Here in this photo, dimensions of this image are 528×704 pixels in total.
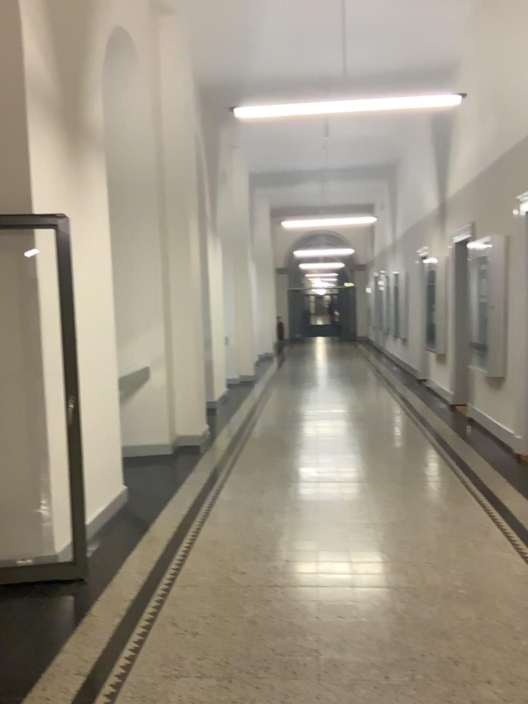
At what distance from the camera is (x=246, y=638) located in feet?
11.4

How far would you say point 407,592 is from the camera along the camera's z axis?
397 centimetres

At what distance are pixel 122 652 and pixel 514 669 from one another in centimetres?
170

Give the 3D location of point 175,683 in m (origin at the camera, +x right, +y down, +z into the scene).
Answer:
(-0.37, 1.37, 3.06)

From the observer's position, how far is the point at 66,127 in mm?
4740

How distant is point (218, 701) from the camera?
2.92 metres

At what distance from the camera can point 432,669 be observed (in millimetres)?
3141

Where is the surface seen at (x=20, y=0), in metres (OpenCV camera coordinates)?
(-1.42, -2.05, 4.37)

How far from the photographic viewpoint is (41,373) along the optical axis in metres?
4.34

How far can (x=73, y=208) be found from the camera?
15.9 feet

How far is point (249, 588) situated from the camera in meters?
4.07

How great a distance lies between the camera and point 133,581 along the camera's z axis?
4.12m

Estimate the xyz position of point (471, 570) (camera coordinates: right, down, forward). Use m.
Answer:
(1.17, 1.24, 4.24)
